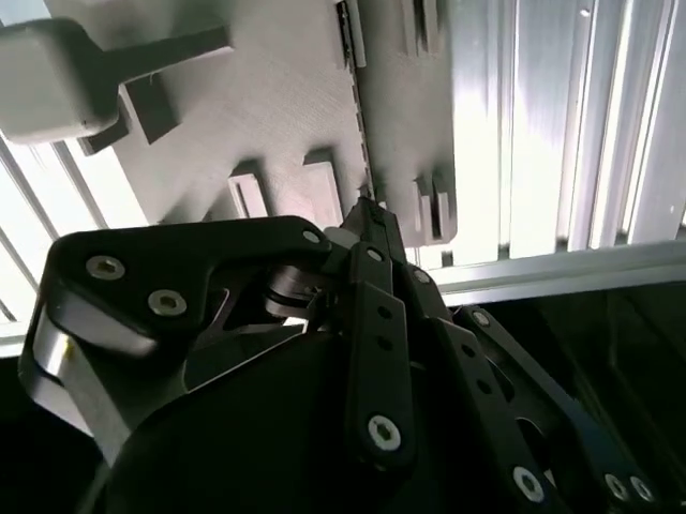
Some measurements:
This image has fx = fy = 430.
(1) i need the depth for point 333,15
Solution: It's roughly 200 mm from the lens.
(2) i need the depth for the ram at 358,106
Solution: It's roughly 239 mm from the lens.
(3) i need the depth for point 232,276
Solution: It's roughly 99 mm from the lens.
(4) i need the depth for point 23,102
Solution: It's roughly 113 mm from the lens.
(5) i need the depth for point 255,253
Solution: It's roughly 101 mm from the lens.
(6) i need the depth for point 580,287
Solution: It's roughly 310 mm from the lens.
